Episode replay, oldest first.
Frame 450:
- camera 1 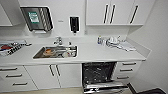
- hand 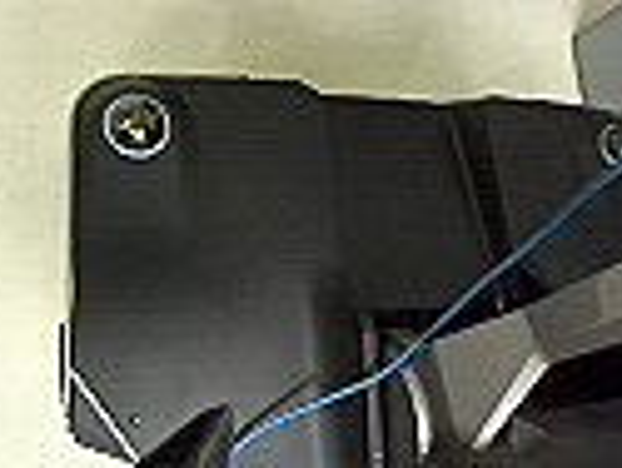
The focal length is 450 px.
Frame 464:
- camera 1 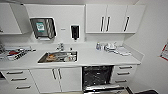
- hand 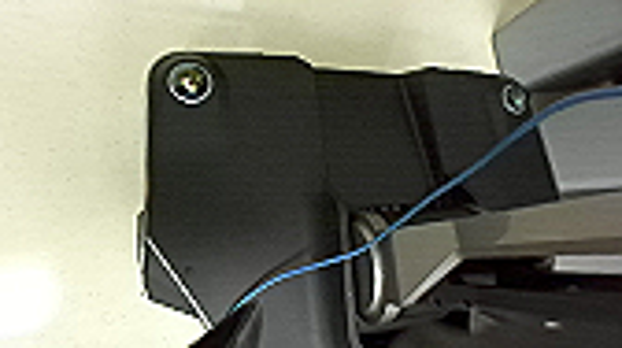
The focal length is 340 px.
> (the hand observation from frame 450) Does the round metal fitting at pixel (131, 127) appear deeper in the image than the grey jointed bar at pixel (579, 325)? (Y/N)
Y.
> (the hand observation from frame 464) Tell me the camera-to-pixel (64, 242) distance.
0.615 m.
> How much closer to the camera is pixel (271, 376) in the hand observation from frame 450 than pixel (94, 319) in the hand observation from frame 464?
0.238 m.
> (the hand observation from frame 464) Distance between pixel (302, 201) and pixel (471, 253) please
0.209 m.
